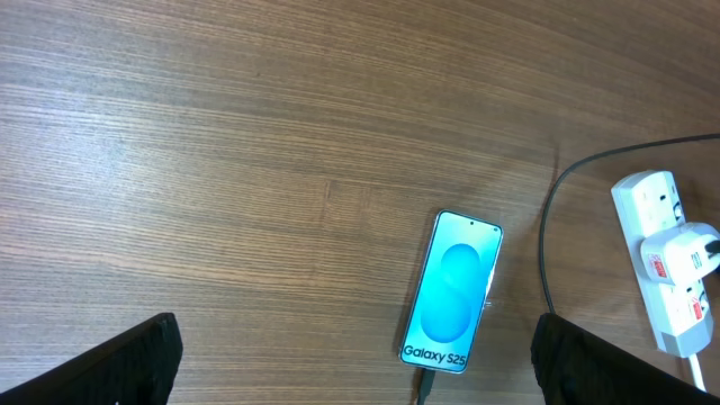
(1) Which one's further back, pixel (x=287, y=267) or pixel (x=689, y=303)?
[A] pixel (x=689, y=303) [B] pixel (x=287, y=267)
Solution: A
(2) Straight-line distance, pixel (x=287, y=267) to pixel (x=689, y=303)?
[A] 16.8in [B] 11.1in [C] 25.5in [D] 7.3in
Solution: A
(3) How far from the camera would you say pixel (x=594, y=135) is?
[A] 10.0in [B] 15.1in [C] 4.4in [D] 6.6in
Solution: B
(4) Where along the depth axis is pixel (x=286, y=44), counting from the camera?
[A] 51.3in [B] 24.8in [C] 12.0in
Solution: C
